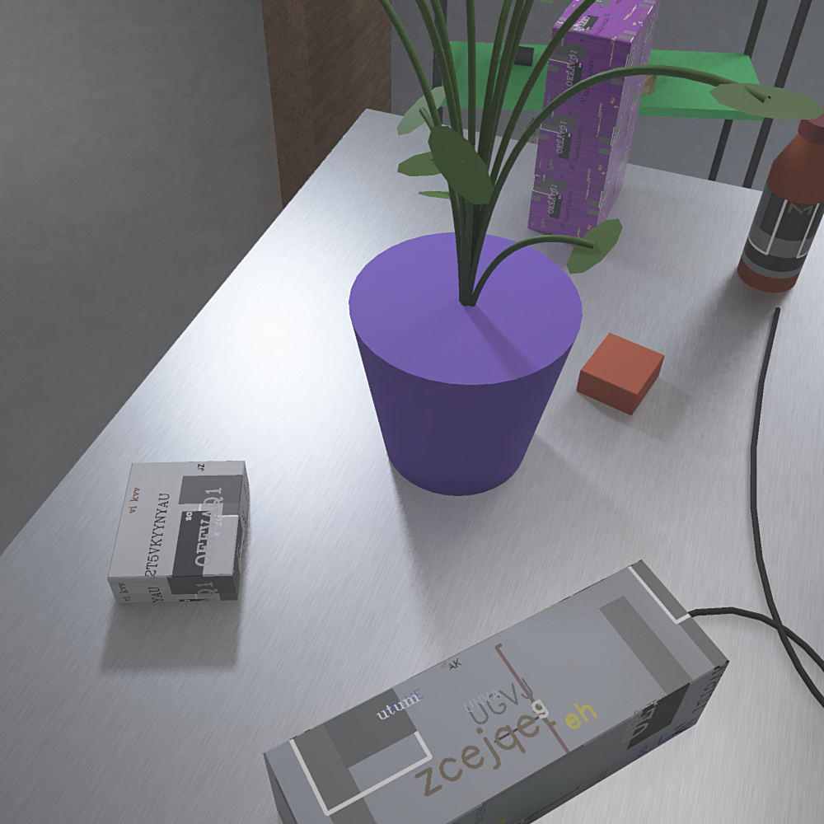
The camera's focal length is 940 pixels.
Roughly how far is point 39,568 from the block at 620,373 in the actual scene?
Roughly 408 mm in a straight line.
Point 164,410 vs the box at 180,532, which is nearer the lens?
the box at 180,532
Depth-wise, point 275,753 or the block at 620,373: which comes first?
Closer: point 275,753
